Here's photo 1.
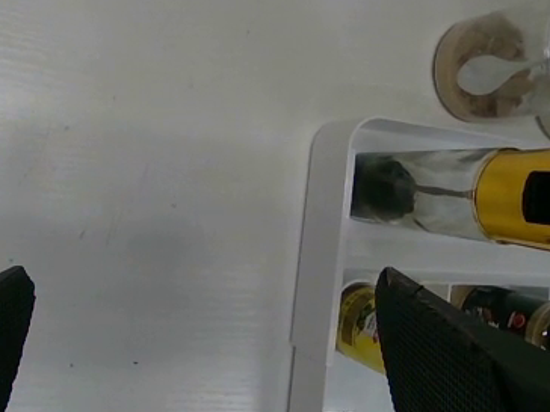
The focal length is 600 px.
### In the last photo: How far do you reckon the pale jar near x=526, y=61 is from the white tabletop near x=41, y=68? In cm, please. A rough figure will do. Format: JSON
{"result_cm": 25}

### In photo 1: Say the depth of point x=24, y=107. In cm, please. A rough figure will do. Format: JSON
{"result_cm": 28}

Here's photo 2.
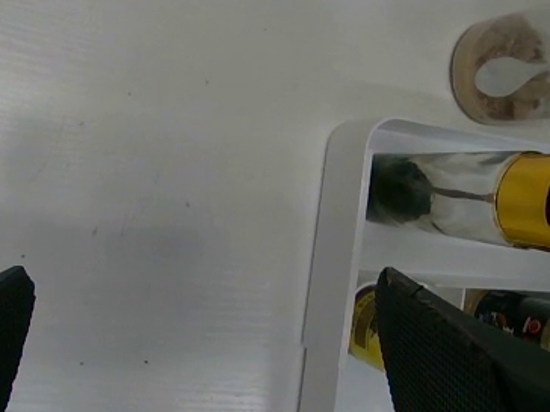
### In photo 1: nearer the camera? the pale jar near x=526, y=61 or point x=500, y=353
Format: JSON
{"result": "point x=500, y=353"}

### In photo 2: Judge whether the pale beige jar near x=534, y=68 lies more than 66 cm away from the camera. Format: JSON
{"result": false}

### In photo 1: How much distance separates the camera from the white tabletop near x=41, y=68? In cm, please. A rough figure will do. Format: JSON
{"result_cm": 28}

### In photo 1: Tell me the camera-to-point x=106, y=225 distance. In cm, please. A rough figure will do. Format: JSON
{"result_cm": 30}

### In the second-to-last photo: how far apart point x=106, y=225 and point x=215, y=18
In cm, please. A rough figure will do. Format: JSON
{"result_cm": 13}

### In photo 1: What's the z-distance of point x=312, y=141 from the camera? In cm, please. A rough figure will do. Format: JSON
{"result_cm": 35}

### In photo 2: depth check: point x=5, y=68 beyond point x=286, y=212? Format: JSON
{"result": false}

